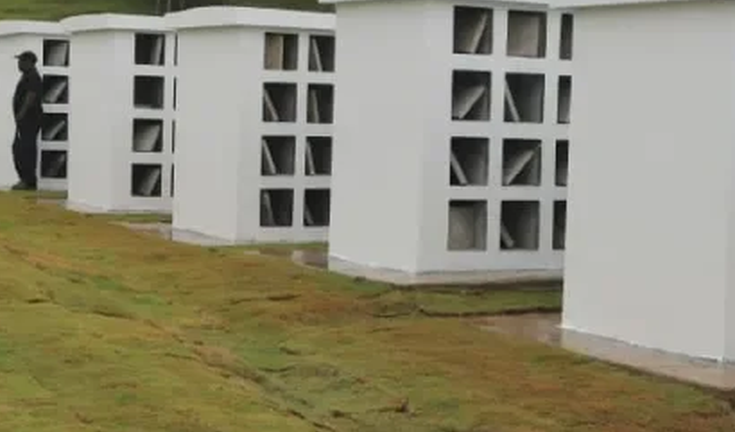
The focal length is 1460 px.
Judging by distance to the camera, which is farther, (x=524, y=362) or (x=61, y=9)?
(x=61, y=9)

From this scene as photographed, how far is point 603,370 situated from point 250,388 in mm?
1836

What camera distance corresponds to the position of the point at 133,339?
807 cm

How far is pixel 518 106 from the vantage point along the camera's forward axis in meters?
11.4

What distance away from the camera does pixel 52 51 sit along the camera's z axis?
19345mm

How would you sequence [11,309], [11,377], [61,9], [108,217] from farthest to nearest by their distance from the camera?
[61,9], [108,217], [11,309], [11,377]

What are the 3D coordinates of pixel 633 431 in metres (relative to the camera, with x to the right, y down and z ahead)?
(1.15, 0.93, 6.35)

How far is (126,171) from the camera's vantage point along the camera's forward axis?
16.2 metres

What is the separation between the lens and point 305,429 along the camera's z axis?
6229 millimetres

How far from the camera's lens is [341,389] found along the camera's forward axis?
7159mm

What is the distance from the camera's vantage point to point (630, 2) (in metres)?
8.14

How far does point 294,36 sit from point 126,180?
347 cm

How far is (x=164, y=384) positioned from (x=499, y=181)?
4.78m

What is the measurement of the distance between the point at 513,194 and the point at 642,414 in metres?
4.73

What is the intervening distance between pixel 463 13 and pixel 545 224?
1.76 metres

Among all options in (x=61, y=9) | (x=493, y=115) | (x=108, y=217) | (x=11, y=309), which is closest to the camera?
(x=11, y=309)

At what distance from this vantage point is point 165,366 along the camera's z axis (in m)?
7.34

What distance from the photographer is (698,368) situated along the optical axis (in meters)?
7.51

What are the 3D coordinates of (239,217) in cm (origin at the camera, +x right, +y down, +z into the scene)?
(-117, 2, 1336)

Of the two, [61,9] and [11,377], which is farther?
[61,9]

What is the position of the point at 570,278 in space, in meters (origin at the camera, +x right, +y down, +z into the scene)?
(1.19, 0.37, 8.63)

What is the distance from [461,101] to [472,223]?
94cm

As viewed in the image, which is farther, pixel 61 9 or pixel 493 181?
pixel 61 9
